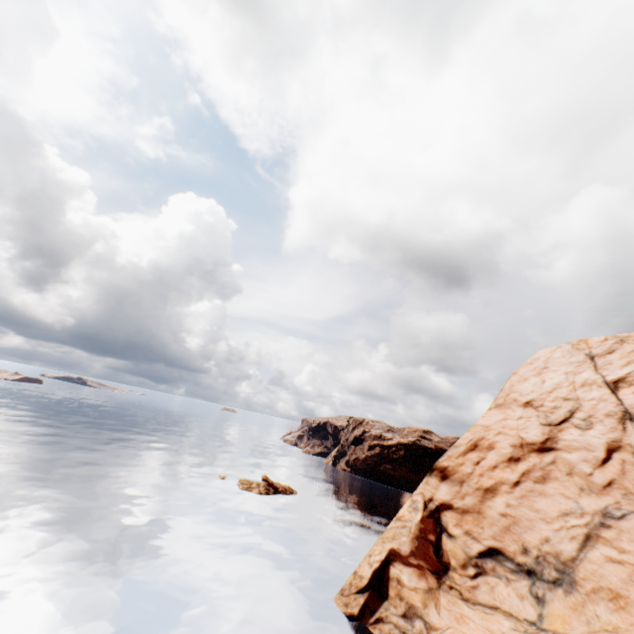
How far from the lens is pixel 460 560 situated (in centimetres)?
2769

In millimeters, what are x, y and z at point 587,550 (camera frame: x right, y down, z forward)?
(18910, 16283, 22125)

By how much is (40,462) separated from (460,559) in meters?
51.9

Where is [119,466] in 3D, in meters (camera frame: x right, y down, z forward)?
(-30.20, 22.78, 48.44)

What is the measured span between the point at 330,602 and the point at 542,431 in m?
24.4

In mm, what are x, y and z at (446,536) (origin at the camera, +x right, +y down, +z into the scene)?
(12056, 20463, 29562)

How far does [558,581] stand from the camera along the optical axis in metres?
22.4

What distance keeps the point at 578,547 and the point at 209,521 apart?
33522 millimetres

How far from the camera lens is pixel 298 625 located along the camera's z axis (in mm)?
21156

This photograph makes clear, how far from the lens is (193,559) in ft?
87.1

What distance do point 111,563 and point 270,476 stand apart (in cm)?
4222

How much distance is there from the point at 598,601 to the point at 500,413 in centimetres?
1690

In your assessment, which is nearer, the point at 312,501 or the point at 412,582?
the point at 412,582

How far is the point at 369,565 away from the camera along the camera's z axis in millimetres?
25984

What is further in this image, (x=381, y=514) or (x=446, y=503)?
(x=381, y=514)

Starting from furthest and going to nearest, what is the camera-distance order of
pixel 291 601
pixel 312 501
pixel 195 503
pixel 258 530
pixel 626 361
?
pixel 312 501 > pixel 195 503 > pixel 258 530 > pixel 626 361 > pixel 291 601

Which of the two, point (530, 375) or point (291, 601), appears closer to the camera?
point (291, 601)

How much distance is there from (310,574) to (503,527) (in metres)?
17.4

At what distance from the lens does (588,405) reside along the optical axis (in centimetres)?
2927

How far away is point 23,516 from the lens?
2756 cm

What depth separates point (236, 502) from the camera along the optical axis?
43250mm

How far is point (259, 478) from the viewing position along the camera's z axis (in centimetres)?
5950

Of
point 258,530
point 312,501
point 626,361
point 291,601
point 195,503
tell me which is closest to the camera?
point 291,601
